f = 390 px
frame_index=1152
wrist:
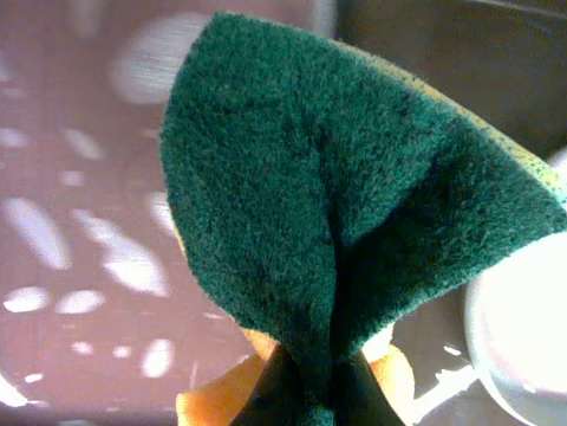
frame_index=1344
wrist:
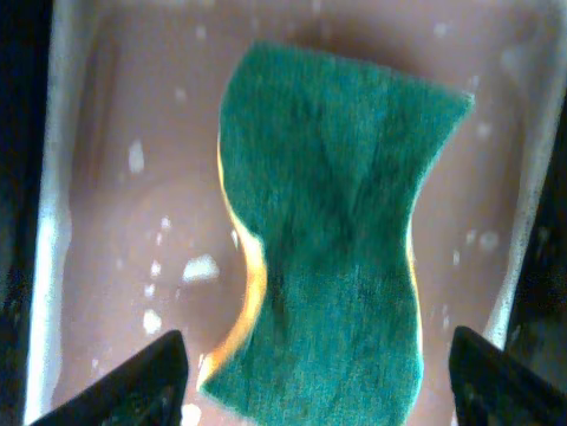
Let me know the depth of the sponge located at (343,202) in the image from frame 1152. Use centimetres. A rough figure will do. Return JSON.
{"answer_cm": 8}
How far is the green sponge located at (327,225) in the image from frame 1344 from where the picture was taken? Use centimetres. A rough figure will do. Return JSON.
{"answer_cm": 11}
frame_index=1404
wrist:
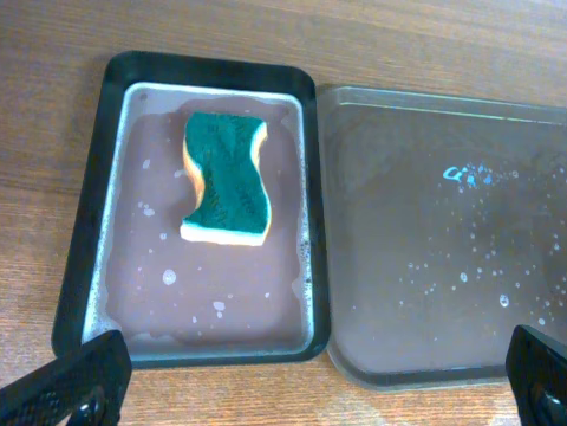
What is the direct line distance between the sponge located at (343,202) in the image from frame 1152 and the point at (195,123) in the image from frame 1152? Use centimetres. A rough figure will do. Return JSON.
{"answer_cm": 4}
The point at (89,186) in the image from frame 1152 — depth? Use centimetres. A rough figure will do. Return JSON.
{"answer_cm": 19}
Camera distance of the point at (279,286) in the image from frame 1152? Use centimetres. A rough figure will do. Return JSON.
{"answer_cm": 8}
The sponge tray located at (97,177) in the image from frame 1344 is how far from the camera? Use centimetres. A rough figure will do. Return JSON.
{"answer_cm": 14}
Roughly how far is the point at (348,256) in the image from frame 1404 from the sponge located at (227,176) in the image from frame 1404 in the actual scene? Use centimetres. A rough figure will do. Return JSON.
{"answer_cm": 13}
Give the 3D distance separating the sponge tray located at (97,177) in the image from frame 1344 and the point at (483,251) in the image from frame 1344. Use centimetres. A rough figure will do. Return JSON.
{"answer_cm": 14}
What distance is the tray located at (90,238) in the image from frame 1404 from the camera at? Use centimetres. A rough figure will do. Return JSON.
{"answer_cm": 32}
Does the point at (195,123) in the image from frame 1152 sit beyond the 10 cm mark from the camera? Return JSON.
{"answer": false}
